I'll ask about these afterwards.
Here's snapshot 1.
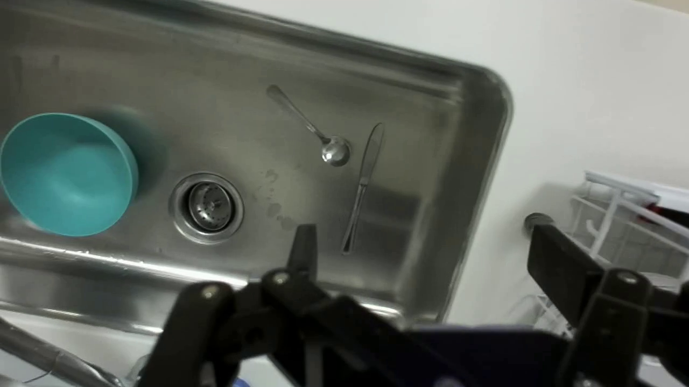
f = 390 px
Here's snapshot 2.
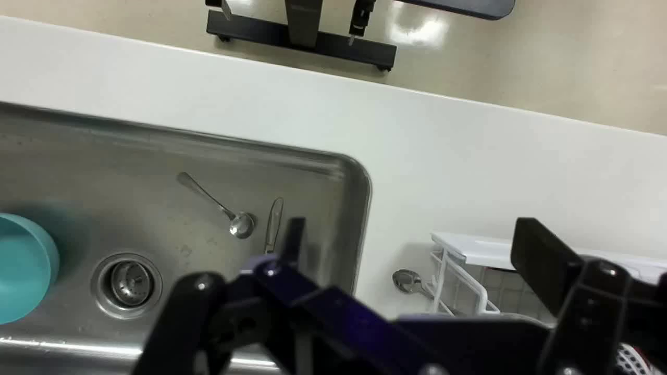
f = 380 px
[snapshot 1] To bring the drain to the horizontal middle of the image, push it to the right.
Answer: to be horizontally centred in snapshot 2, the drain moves right.
